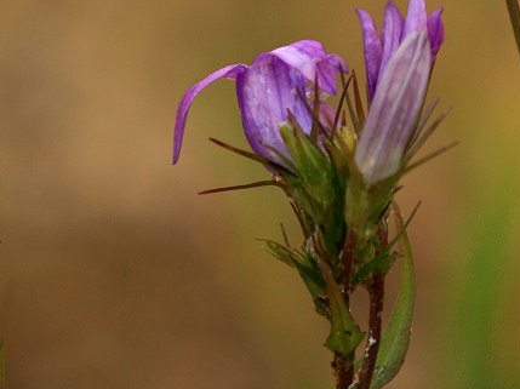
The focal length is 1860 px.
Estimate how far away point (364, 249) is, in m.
0.143
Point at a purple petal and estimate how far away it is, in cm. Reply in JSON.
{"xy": [394, 109], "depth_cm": 14.2}
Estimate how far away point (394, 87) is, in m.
0.142
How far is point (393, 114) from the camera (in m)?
0.142
